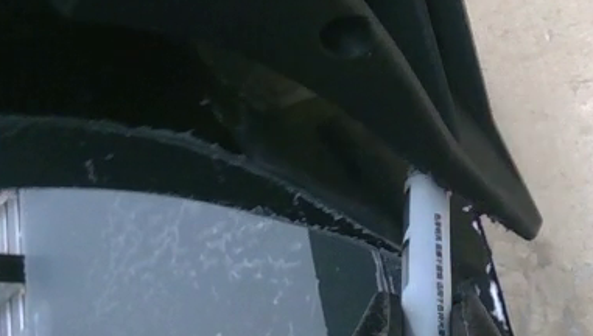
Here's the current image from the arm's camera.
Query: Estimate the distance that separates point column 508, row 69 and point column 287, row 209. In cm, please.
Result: 21.3 cm
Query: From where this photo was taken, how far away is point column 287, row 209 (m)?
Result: 0.141 m
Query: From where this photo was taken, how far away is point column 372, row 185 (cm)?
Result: 14.6 cm
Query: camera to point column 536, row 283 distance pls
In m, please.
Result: 0.286 m
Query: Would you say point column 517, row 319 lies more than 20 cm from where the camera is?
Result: Yes
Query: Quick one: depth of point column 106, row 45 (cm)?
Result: 11.3 cm
